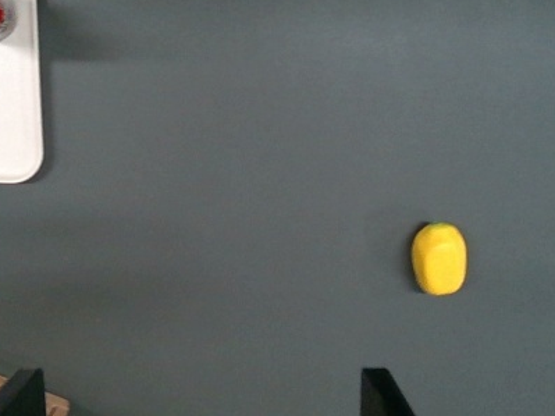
how far is the spot at (487,128) from the spot at (359,25) in real life
17.5 cm
The spot at (545,368) or the spot at (359,25), which one's closer?
the spot at (359,25)
What depth does the camera see the spot at (404,219) at?
59.8 cm
From the viewpoint of this shot, is the spot at (334,308) under 80 cm away? Reply YES or NO.
YES
How far is the spot at (49,391) from me, looking through this camera?
60.8 cm
Give me the depth of the spot at (487,128).
58.3 cm
